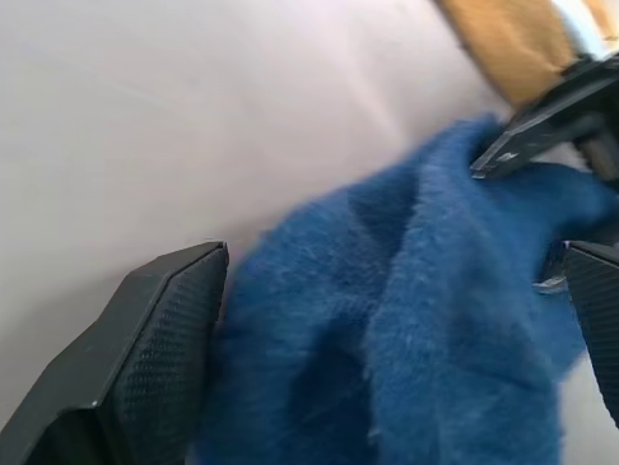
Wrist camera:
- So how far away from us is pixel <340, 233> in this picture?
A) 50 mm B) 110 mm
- B
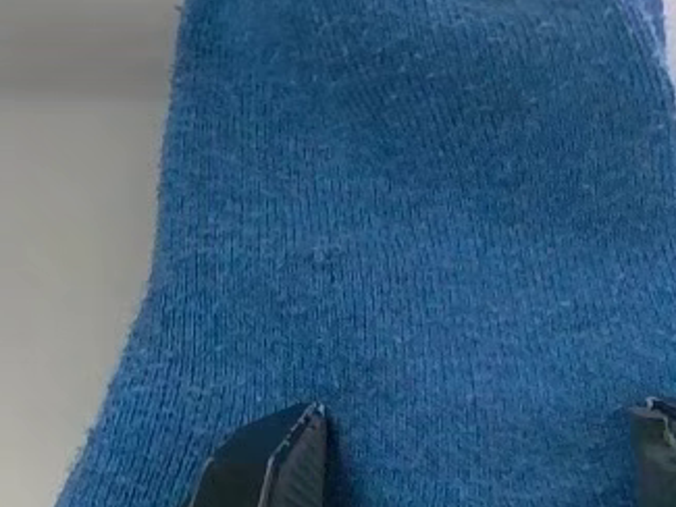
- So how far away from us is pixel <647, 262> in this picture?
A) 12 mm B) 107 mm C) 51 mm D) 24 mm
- B
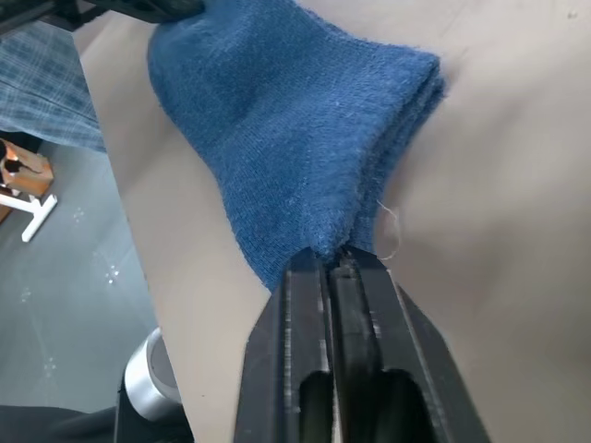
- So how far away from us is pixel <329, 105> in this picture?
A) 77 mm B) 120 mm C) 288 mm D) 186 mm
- B
